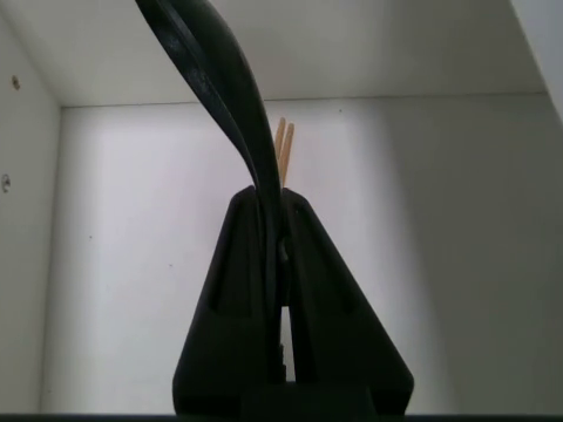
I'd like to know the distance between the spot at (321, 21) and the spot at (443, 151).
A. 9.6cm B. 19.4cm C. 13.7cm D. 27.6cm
C. 13.7cm

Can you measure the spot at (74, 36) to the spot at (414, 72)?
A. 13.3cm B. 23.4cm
B. 23.4cm

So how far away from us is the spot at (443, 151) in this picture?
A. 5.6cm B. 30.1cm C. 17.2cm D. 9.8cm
B. 30.1cm

